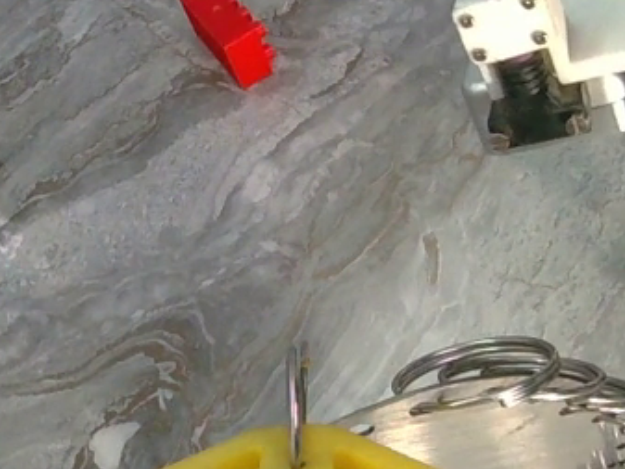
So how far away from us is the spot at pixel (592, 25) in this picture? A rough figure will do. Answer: 17 cm.
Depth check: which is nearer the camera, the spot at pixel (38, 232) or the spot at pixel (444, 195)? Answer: The spot at pixel (444, 195).
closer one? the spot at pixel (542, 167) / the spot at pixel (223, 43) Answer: The spot at pixel (542, 167).
